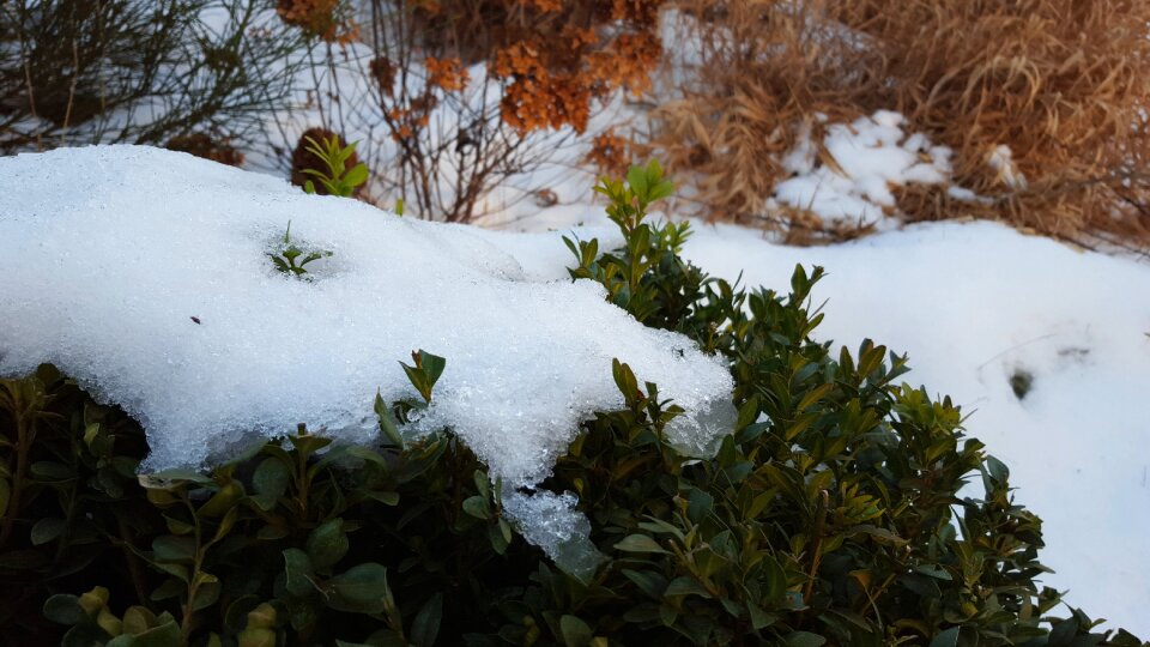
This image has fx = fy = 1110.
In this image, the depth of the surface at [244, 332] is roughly 61.3 cm.
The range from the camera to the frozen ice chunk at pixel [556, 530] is 58.2 cm.
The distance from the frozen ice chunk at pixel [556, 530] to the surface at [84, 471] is 25.7 cm.
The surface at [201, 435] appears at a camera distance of 58.9 cm.
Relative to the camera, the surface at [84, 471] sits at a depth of 60.0 cm.
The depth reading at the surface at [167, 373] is 60.3 cm.
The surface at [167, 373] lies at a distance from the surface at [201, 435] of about 4.2 cm.
